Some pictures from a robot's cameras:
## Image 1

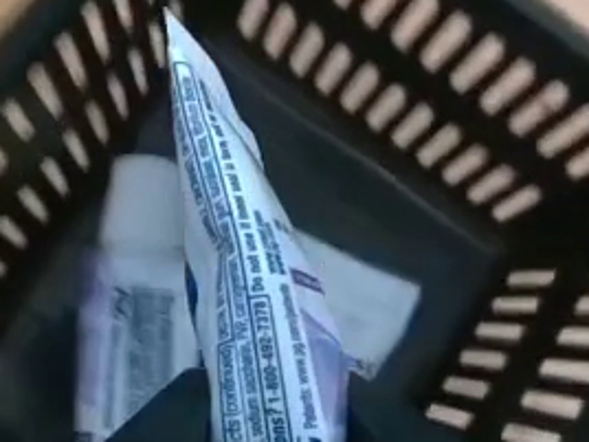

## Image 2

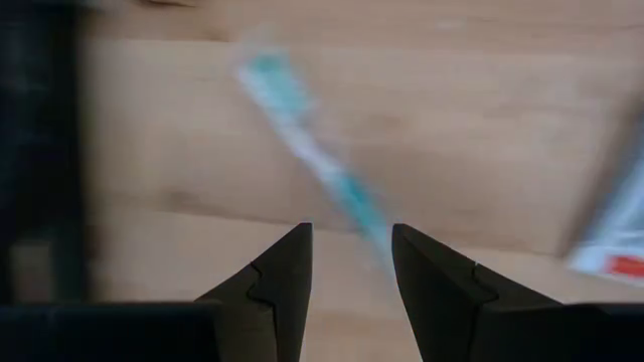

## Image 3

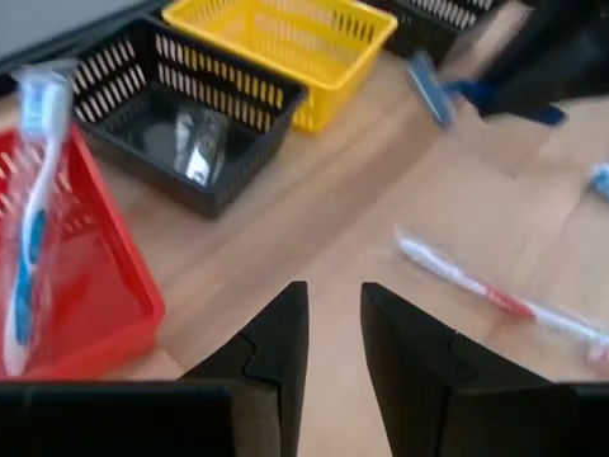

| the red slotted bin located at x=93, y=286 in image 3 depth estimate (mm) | 239 |
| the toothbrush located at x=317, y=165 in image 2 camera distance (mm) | 169 |
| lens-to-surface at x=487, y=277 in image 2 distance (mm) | 68 |
